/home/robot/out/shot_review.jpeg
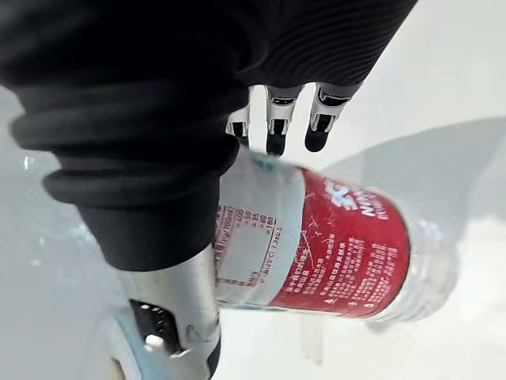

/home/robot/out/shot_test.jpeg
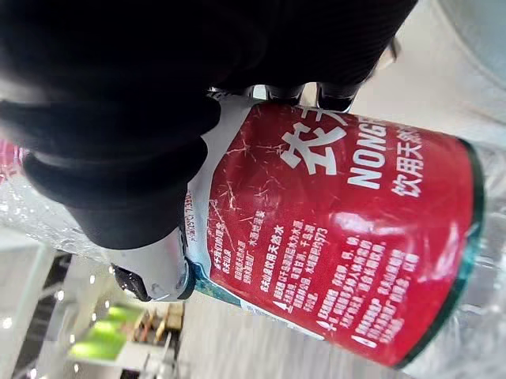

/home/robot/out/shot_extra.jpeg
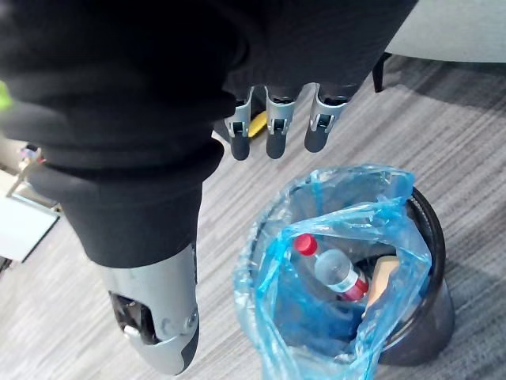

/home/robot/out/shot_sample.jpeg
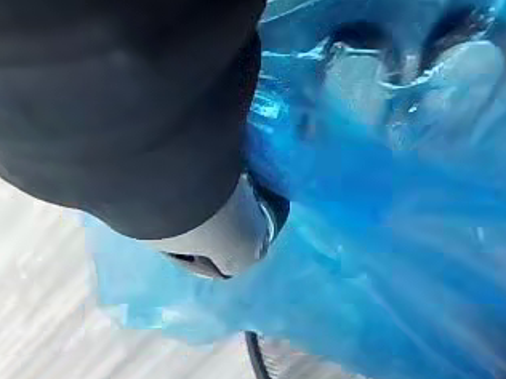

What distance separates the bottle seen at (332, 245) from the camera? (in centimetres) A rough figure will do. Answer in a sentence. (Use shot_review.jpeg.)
The bottle seen at (332, 245) appears at a camera distance of 8 centimeters.
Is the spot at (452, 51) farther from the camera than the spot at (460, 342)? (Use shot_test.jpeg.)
yep
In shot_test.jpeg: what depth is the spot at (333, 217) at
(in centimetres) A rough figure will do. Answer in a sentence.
In camera coordinates, the spot at (333, 217) has a depth of 7 centimeters.
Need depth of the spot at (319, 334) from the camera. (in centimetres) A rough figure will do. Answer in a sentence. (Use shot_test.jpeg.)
The distance from the camera to the spot at (319, 334) is 8 centimeters.
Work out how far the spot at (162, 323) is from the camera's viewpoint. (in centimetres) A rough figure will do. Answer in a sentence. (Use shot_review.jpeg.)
The spot at (162, 323) has a depth from the camera of 6 centimeters.
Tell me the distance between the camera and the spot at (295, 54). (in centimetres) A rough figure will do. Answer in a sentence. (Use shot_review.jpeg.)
Judging by eye, the spot at (295, 54) is 7 centimeters from the camera.
